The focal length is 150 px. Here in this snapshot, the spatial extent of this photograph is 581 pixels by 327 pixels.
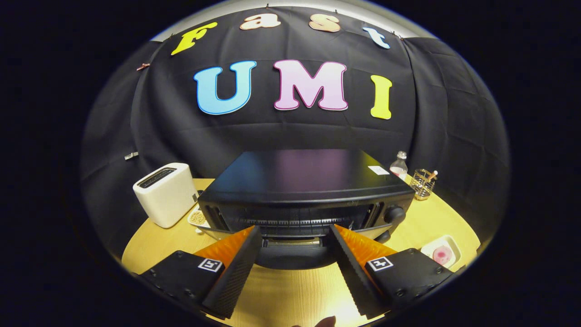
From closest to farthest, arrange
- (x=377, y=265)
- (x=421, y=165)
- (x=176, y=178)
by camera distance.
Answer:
(x=377, y=265) → (x=176, y=178) → (x=421, y=165)

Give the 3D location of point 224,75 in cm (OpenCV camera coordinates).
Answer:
(-33.9, -51.8, 50.9)

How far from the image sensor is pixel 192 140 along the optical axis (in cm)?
63.2

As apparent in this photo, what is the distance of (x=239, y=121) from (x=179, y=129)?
36.3 centimetres

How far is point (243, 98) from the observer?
58.3 cm

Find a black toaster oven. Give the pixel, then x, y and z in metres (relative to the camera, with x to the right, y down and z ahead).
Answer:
(299, 177), at (0.008, 0.015, 0.241)

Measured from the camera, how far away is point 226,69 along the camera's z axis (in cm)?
49.6

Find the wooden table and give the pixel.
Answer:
(290, 295)

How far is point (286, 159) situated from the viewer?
323mm

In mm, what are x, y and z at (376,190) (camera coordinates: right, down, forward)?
(120, 35, 192)

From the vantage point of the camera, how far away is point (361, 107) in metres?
0.650

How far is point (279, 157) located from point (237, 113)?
44.7cm

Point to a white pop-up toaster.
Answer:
(165, 193)

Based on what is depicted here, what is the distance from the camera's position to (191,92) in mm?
515

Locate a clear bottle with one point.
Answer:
[399, 165]

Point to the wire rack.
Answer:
(290, 222)

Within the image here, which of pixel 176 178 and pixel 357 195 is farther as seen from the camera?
pixel 176 178

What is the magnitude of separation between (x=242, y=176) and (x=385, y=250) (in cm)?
23.8

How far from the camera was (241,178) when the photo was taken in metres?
0.242

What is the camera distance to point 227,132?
646mm

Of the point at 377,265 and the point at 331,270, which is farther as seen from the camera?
the point at 331,270

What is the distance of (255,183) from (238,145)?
52.7 cm

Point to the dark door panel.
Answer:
[290, 261]
